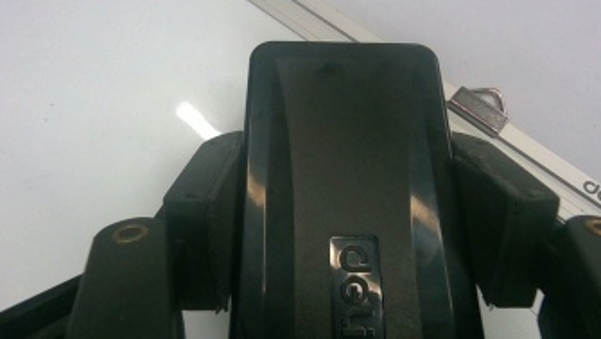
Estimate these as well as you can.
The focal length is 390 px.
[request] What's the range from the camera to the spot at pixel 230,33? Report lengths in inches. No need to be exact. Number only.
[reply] 5
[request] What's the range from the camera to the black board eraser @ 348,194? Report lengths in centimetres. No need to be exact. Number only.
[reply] 8
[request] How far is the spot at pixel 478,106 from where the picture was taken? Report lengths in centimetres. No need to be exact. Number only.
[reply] 12
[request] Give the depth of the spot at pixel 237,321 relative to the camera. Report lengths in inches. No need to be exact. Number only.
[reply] 3
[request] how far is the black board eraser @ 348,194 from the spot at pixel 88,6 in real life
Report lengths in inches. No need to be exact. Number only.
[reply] 5
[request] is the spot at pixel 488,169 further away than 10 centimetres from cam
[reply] No
